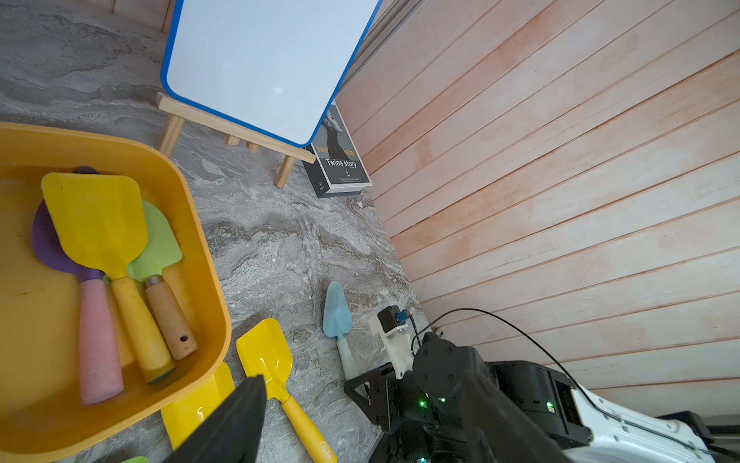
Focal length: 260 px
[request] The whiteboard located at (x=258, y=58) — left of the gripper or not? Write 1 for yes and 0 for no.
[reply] 1
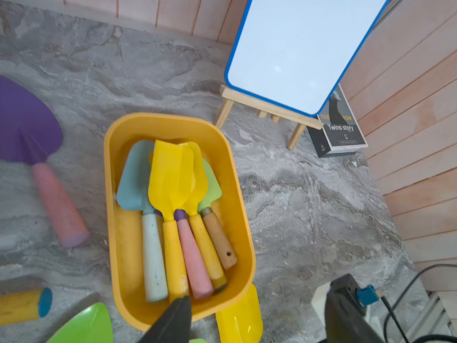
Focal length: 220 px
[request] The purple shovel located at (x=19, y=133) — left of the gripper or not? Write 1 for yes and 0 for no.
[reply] 1
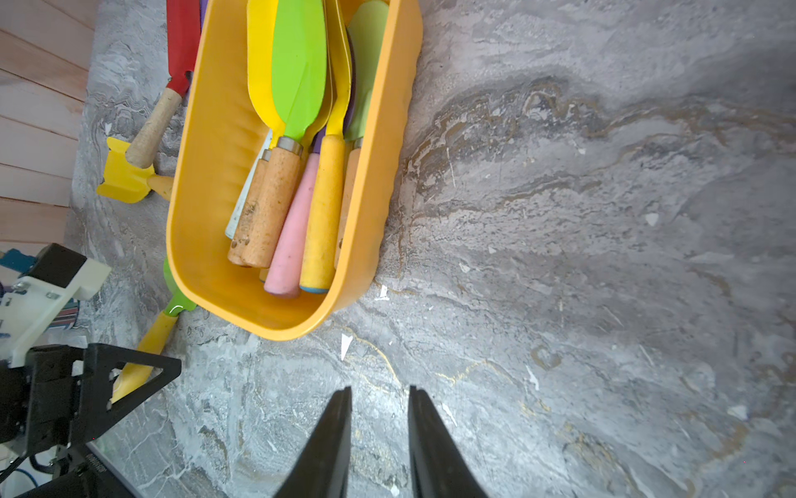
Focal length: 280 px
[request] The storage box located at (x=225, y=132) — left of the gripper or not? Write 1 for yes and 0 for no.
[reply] 1
